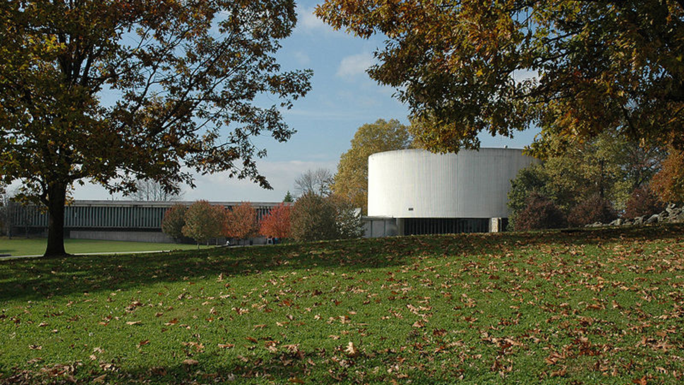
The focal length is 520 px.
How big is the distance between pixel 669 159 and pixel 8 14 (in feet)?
104

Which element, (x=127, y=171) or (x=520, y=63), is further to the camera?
(x=127, y=171)

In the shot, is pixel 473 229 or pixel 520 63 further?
pixel 473 229

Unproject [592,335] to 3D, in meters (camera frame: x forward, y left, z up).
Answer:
(7.04, -3.40, -1.94)

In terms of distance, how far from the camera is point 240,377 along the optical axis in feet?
19.6

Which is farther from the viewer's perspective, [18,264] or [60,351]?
[18,264]

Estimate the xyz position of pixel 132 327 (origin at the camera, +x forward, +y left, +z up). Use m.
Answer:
(8.38, 3.40, -2.18)

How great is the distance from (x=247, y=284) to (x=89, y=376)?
5.08 metres

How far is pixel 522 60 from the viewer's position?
33.2 feet

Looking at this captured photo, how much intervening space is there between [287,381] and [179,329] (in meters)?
2.97

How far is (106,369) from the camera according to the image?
6.39 meters

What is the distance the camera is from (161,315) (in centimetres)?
902

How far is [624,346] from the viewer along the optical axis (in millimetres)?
6621

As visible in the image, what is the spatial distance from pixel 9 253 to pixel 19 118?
36528 mm

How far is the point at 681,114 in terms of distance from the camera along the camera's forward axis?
13.2 m

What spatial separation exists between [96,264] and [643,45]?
47.9ft

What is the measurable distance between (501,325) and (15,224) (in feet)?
272

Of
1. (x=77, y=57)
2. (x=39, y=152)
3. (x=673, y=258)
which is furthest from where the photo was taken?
(x=77, y=57)

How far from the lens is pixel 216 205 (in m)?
63.8

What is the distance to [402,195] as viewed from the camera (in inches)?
2082

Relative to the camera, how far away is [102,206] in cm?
7681

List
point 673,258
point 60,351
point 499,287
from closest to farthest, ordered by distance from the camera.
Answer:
1. point 60,351
2. point 499,287
3. point 673,258

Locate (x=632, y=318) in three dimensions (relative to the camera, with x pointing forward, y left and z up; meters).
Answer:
(7.68, -4.32, -1.87)
